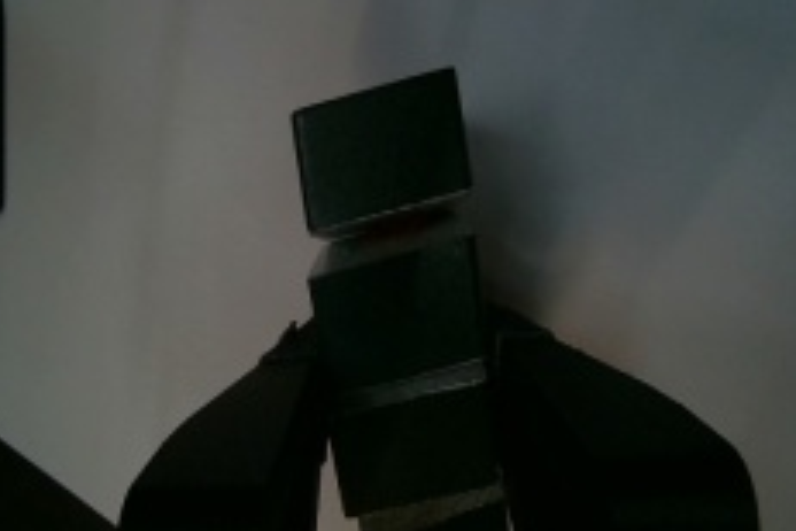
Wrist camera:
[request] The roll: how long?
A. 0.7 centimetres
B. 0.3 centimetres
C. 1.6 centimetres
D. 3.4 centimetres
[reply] D.
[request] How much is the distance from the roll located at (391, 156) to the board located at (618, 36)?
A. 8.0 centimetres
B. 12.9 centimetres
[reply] A.
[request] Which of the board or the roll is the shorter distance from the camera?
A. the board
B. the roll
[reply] B.
